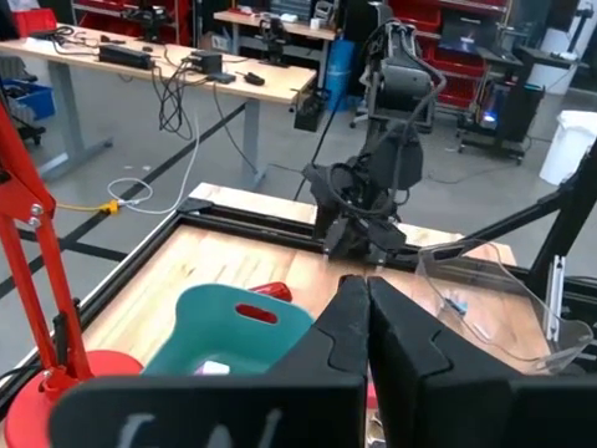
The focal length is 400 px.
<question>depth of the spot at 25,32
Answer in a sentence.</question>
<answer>Relative to the camera, the spot at 25,32 sits at a depth of 2.28 m.</answer>
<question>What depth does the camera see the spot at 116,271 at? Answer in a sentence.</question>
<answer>The distance between the camera and the spot at 116,271 comes out to 0.69 m.</answer>
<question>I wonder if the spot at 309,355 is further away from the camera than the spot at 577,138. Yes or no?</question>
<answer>no</answer>
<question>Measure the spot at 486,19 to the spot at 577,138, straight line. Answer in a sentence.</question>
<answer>As the crow flies, the spot at 486,19 to the spot at 577,138 is 1.73 m.</answer>
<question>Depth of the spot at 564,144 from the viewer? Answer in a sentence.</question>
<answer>By my estimate, the spot at 564,144 is 3.26 m from the camera.</answer>
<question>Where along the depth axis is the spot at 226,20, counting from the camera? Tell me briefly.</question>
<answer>The spot at 226,20 is at a depth of 4.37 m.</answer>
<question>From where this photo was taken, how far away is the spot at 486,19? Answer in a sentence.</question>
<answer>The distance from the camera to the spot at 486,19 is 4.07 m.</answer>
